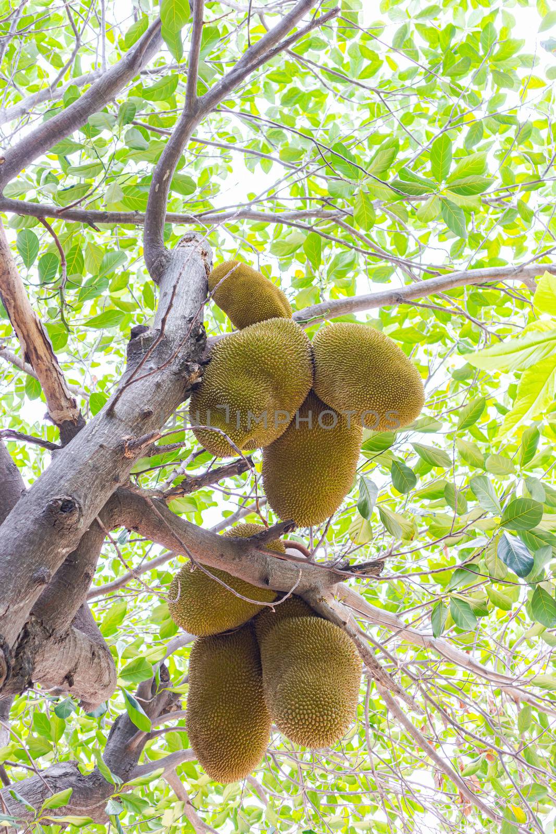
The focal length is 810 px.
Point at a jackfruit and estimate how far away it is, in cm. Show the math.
Pixel: (227, 706)
Endpoints: (224, 634), (227, 782)
Size in the image = sqrt((227 - 224)**2 + (782 - 634)**2) = 148 px
True size ~ 36.0 cm
Distance = focal length * true size / size in the image = 810 * 36.0 / 148 = 197.0 cm
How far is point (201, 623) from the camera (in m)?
2.01
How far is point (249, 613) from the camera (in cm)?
205.8
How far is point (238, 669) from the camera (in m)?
2.01
